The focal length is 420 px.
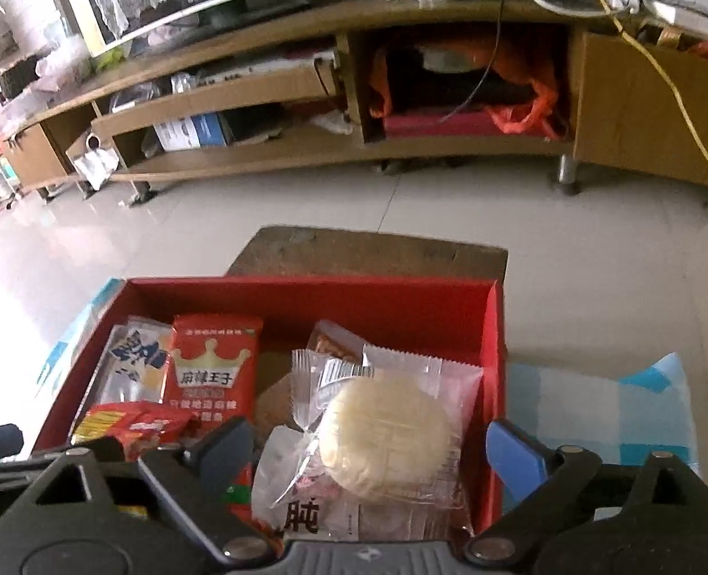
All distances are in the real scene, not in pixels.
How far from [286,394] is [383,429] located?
0.08m

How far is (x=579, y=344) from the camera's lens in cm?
55.9

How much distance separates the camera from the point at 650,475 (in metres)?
0.06

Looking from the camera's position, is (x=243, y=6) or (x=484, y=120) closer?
(x=484, y=120)

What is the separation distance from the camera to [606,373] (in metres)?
0.52

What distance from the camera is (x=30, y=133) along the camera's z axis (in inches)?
42.61

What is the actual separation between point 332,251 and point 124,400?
0.811 feet

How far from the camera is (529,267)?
2.212 feet

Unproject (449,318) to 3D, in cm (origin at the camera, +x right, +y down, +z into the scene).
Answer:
(6.1, 1.9, 26.4)

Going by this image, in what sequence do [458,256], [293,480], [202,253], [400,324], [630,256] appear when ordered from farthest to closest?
[202,253]
[630,256]
[458,256]
[400,324]
[293,480]

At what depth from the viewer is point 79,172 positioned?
1099mm

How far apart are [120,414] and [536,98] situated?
761mm

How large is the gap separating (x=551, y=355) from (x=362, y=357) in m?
0.42

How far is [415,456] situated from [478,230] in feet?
2.13

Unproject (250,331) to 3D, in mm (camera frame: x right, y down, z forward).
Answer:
(-66, 27, 263)

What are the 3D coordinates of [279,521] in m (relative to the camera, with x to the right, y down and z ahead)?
(-0.039, 0.117, 0.188)

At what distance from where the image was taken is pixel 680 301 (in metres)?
0.56

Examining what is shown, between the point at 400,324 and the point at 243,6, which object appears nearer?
the point at 400,324

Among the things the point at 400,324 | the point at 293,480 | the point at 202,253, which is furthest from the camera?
the point at 202,253

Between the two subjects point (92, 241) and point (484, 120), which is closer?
point (484, 120)

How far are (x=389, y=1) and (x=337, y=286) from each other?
0.68 m

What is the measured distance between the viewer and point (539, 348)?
0.57 metres

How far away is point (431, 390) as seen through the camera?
0.767 ft
